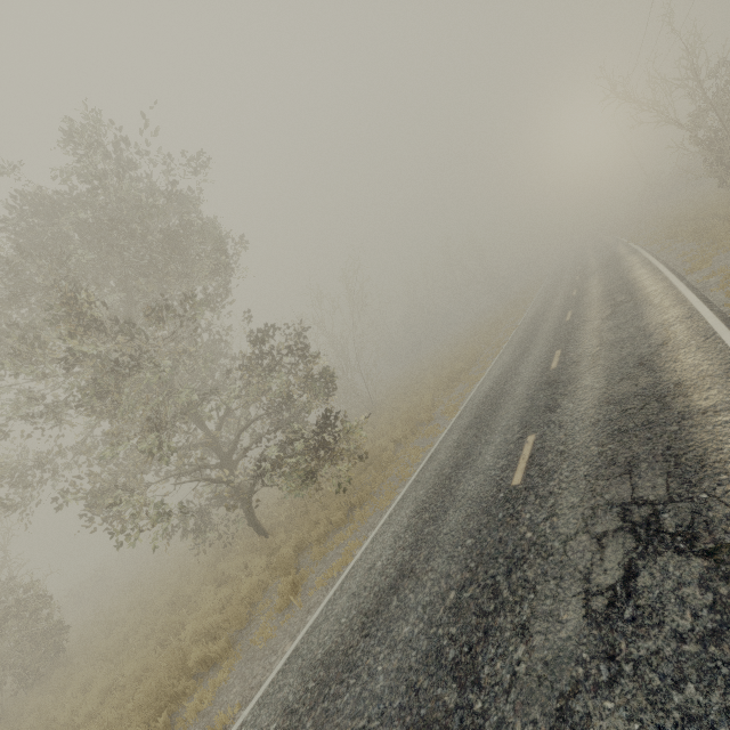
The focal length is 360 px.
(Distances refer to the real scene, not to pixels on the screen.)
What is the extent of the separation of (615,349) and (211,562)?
619 inches

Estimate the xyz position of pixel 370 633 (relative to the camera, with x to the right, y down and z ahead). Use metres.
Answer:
(0.07, 3.92, 5.32)

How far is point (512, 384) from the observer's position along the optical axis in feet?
39.6

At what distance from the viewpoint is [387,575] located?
6449 millimetres

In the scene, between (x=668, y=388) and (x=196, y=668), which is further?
(x=196, y=668)

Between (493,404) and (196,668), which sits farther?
(493,404)

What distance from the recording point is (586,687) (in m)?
3.09

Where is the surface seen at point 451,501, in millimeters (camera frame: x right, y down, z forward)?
(1754, 2776, 7434)

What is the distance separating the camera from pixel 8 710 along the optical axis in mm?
12453

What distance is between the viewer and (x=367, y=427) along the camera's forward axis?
21.9 metres

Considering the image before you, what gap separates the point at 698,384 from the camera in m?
6.12

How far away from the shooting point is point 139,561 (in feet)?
94.8

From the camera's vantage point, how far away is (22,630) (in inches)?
532

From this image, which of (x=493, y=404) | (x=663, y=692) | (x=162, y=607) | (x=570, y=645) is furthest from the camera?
(x=162, y=607)

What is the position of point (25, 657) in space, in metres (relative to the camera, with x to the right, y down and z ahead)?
(-12.27, 10.58, 13.20)

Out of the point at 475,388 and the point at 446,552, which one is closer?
the point at 446,552

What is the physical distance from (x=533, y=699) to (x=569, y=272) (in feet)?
114

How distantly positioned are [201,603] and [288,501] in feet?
16.0

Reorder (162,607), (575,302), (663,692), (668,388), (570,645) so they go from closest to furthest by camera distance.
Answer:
(663,692) < (570,645) < (668,388) < (162,607) < (575,302)

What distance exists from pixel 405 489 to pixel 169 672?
21.0 feet

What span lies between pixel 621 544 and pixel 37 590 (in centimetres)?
1972

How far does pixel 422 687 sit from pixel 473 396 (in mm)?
10942

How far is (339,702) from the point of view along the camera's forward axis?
4523 millimetres
